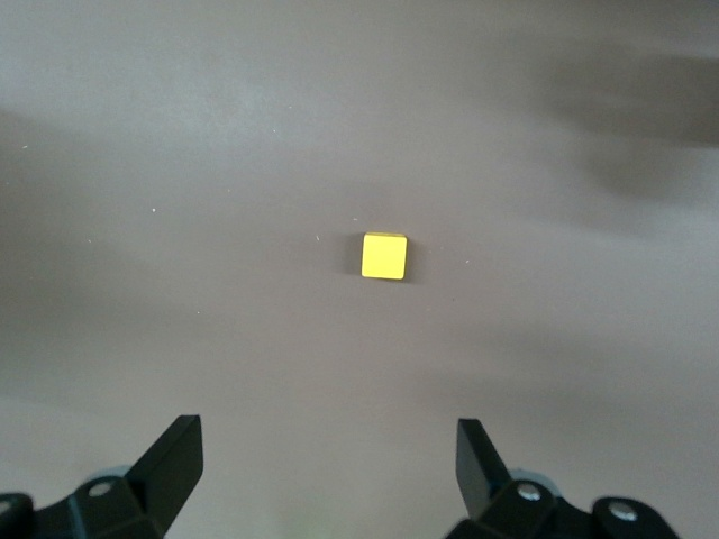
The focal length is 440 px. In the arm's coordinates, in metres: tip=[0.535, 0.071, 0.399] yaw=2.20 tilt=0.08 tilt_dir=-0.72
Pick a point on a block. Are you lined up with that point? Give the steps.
Block: at (382, 256)
Going straight down, the gripper lands at: (375, 279)
Error right in the image ≈ 0.009 m
Error up in the image ≈ 0.028 m
Image right, in the arm's axes = (cos(yaw), sin(yaw)) = (cos(2.20), sin(2.20)) = (-0.589, 0.808)
Image up, in the arm's axes = (-sin(yaw), cos(yaw)) = (-0.808, -0.589)
Move = error right * image right + error up * image up = 0.009 * (-0.589, 0.808) + 0.028 * (-0.808, -0.589) = (-0.028, -0.009) m
Goal = tip + move = (0.535, 0.071) + (-0.028, -0.009) = (0.507, 0.062) m
Distance to move = sqrt((-0.028)^2 + (-0.009)^2) = 0.029 m
Lined up (within 0.02 m)? 0.029 >= 0.02, so no
